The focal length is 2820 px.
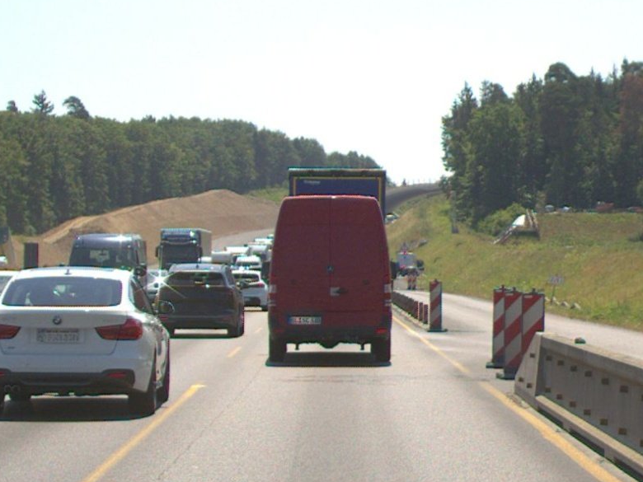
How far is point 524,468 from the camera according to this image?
20.9m

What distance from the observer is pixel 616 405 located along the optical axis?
2471 cm

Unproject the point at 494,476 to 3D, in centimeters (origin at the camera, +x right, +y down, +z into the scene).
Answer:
(124, 168, 2030)

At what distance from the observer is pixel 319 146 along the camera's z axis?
74.4m

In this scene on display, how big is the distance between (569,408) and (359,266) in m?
14.3

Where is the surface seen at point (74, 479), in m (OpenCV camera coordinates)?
(-1.72, 1.66, 19.75)

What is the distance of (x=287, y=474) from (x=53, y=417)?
7.44m

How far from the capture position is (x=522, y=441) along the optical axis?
80.0 feet

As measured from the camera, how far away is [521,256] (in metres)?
43.1

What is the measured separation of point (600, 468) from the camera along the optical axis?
20.9 meters

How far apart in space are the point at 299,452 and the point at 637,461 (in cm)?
280

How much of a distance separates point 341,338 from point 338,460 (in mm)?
21815

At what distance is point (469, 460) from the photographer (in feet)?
71.5

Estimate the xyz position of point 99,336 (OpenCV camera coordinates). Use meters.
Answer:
(-2.13, 0.92, 27.22)

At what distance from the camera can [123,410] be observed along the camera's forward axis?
29.0m

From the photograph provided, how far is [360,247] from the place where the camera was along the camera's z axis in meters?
43.6
